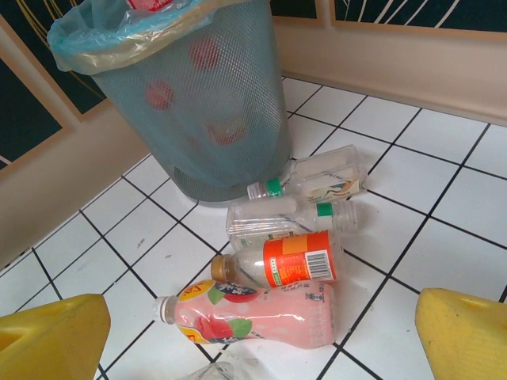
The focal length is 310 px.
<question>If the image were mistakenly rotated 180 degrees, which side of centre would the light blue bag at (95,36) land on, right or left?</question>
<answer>Right.</answer>
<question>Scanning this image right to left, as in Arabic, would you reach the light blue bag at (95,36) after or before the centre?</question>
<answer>After.</answer>
